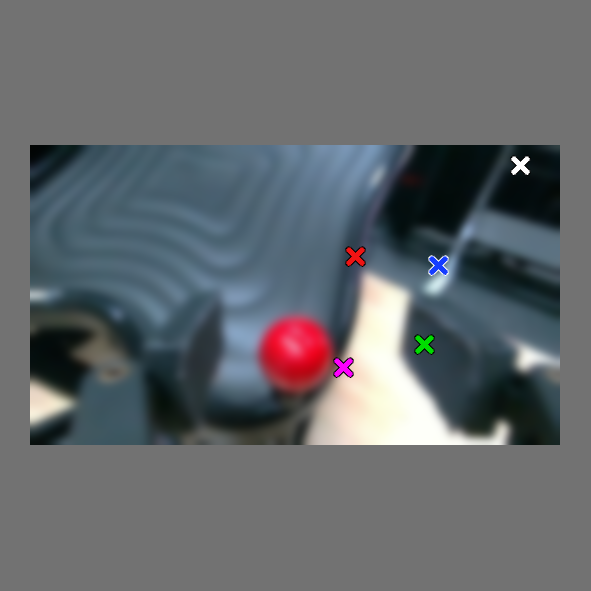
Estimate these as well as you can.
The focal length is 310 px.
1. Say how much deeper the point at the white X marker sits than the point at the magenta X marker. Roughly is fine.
101 centimeters
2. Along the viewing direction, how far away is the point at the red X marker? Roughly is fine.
17 centimeters
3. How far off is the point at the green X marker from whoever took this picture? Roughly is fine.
9 centimeters
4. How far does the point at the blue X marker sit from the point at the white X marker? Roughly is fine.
57 centimeters
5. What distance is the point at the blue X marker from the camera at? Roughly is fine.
172 centimeters
